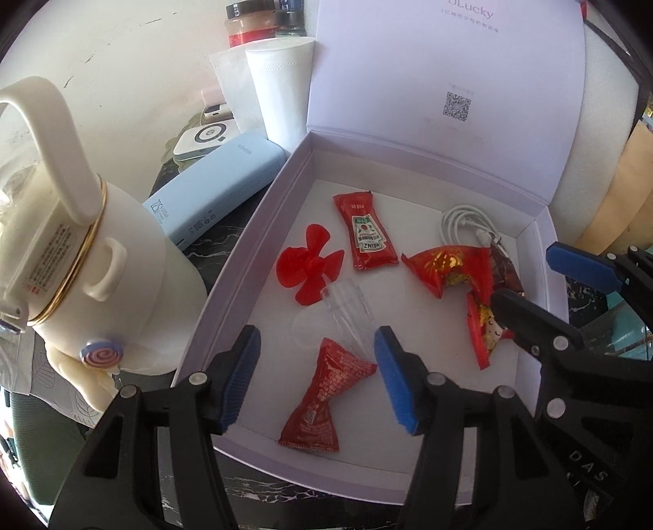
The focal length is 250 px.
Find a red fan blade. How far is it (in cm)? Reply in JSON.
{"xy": [308, 267], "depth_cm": 15.9}
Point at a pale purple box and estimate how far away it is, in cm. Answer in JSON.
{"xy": [261, 215], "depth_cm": 15.3}
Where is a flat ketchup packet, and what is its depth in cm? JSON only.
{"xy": [365, 232], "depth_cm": 19.2}
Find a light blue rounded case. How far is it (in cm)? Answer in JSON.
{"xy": [216, 199], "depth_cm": 19.6}
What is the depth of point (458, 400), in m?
0.06
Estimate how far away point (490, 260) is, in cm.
15.5
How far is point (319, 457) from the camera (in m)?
0.12
